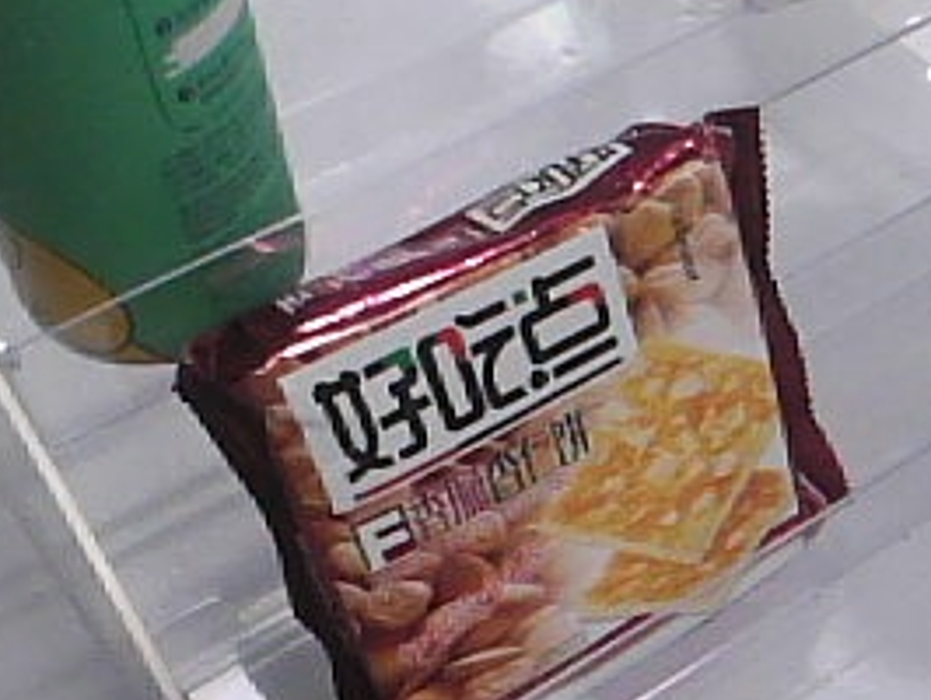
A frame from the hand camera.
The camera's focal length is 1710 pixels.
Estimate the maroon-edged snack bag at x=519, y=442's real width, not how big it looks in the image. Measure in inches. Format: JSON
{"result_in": 5}
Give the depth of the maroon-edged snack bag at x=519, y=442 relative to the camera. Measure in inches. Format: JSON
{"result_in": 15}
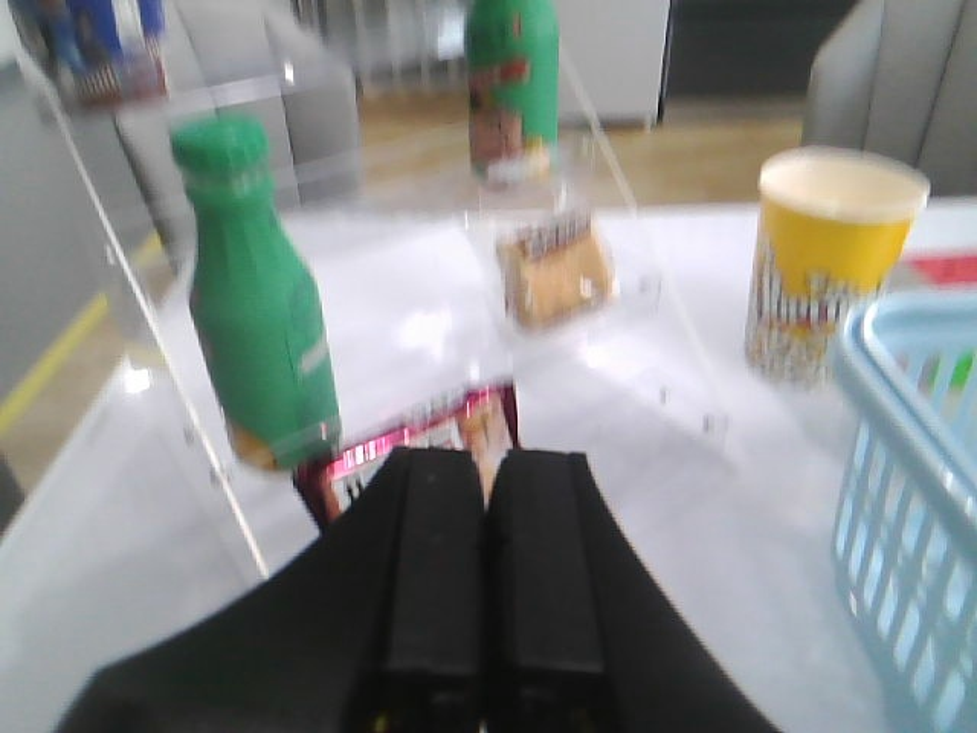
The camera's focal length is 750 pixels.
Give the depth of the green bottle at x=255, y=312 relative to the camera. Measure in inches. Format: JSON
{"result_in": 15}
